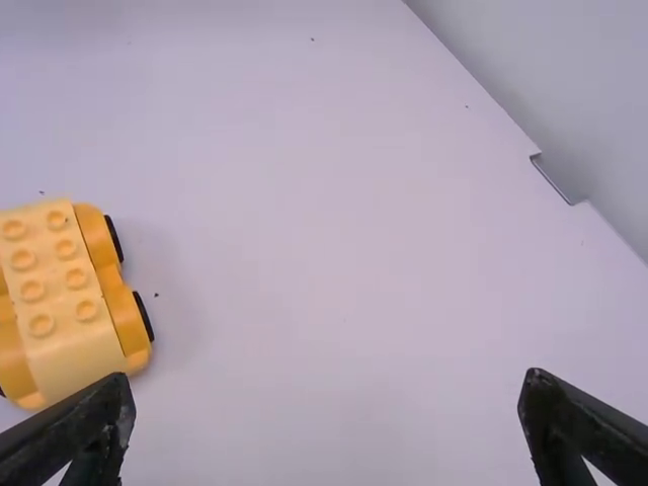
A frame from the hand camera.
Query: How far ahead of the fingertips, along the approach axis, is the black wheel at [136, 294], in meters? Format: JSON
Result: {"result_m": 0.092}
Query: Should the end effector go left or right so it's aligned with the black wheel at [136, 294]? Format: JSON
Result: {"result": "left"}
